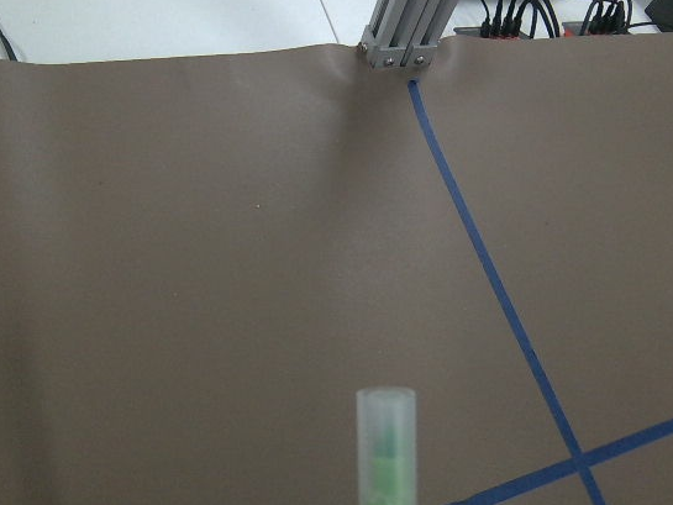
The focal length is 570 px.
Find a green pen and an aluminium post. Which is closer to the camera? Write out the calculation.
Green pen: pixel (387, 473), depth ≈ 15.0 cm
Aluminium post: pixel (404, 15), depth ≈ 48.9 cm
Comparison: 15.0 < 48.9
Closer: green pen
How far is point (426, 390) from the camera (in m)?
0.407
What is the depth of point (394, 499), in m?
0.148
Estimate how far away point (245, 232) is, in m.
0.429
